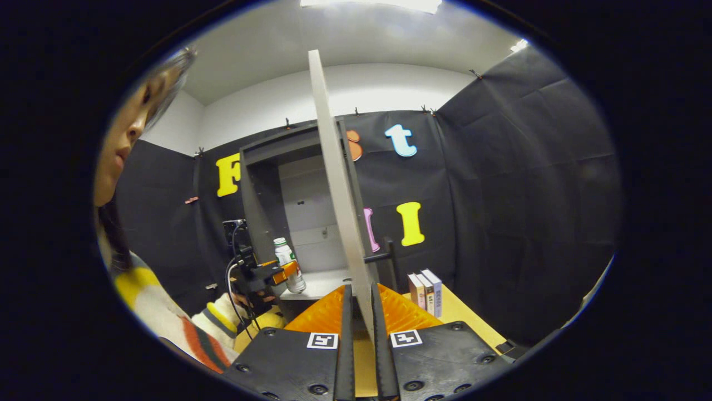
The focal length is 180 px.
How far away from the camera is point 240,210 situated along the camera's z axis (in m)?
0.94

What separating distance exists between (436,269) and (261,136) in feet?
5.08

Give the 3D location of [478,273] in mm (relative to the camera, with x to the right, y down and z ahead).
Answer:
(763, 488, 857)

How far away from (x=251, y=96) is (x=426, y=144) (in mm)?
1587

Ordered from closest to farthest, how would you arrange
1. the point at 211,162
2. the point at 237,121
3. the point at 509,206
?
1. the point at 509,206
2. the point at 211,162
3. the point at 237,121

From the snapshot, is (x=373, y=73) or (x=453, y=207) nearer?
(x=453, y=207)

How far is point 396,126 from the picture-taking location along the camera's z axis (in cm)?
110.4

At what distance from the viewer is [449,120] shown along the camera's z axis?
38.48 inches

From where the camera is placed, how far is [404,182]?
106.2cm

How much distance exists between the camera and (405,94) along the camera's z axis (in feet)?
3.89

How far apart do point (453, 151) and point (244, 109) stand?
66.51 inches

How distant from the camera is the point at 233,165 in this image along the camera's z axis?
3.121 feet

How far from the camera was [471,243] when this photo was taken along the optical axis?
92.4 centimetres

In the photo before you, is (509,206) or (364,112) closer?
(509,206)

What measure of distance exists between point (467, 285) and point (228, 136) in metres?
2.15

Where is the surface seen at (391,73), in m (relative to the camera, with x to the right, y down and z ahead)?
(0.329, -1.414, 1.227)

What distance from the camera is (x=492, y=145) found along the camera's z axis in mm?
681
